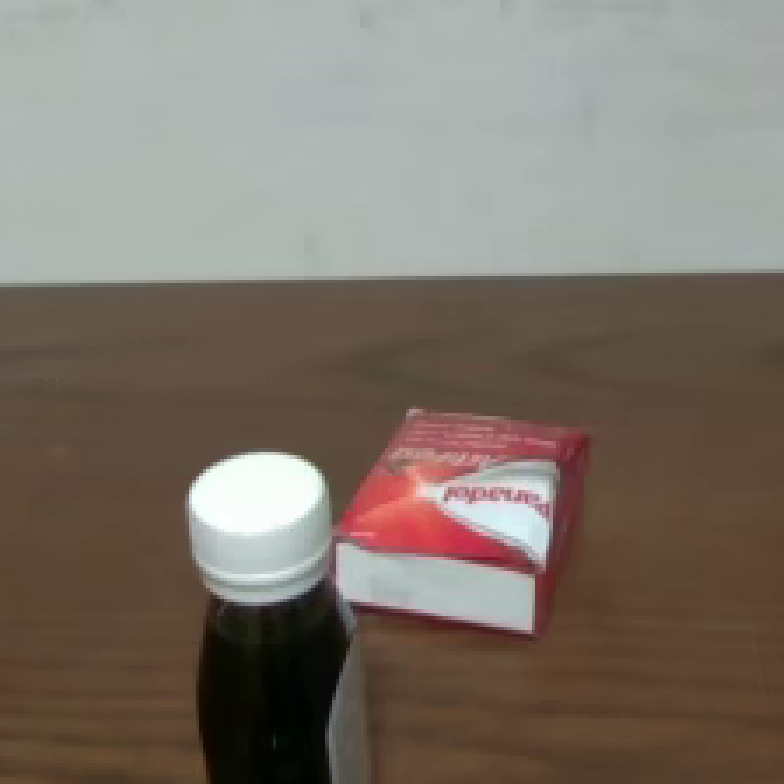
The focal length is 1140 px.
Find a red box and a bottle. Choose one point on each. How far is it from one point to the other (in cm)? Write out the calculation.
Red box: pixel (453, 526), depth: about 36.6 cm
Bottle: pixel (285, 659), depth: about 24.9 cm
Difference across the image: about 3.4 cm
Depth difference = 36.6 - 24.9 = 11.7 cm
Total distance = sqrt(difference across the image^2 + depth difference^2) = sqrt(3.4^2 + 11.7^2) = 12.2 cm
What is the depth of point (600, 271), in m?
0.620
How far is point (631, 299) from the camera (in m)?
0.598
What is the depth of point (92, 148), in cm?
56.5
